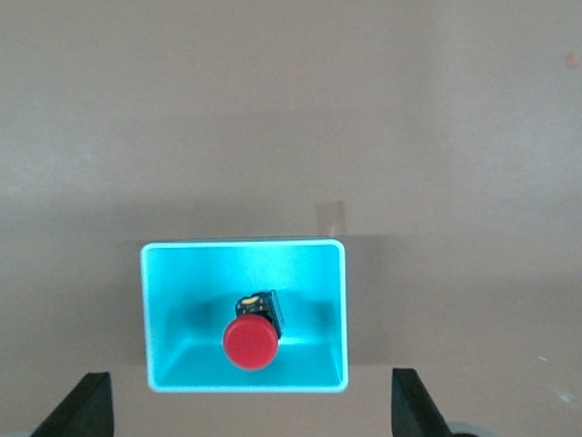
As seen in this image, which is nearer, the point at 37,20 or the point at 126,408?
the point at 37,20

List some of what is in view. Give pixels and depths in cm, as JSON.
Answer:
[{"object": "box", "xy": [165, 320], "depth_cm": 36.7}, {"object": "button", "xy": [251, 342], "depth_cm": 33.0}]

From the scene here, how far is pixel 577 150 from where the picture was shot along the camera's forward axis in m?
0.378

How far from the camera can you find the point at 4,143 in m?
0.402

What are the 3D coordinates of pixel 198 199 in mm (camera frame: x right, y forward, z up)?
(-78, 398, 16)

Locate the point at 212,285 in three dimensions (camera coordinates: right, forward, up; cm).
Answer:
(-6.7, 40.4, -5.6)

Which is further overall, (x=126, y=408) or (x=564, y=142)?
(x=126, y=408)

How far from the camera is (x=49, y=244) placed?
0.409 m

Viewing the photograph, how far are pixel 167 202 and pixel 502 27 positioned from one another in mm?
307

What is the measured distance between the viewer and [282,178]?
0.393 meters

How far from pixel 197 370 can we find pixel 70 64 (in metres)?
0.274

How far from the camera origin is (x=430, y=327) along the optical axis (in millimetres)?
400

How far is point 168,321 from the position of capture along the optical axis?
37.5 cm

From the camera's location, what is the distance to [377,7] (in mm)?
374

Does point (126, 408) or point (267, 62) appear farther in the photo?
point (126, 408)

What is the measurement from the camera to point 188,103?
39.0 centimetres

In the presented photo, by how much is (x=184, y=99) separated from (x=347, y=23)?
146 mm

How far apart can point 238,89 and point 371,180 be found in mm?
132
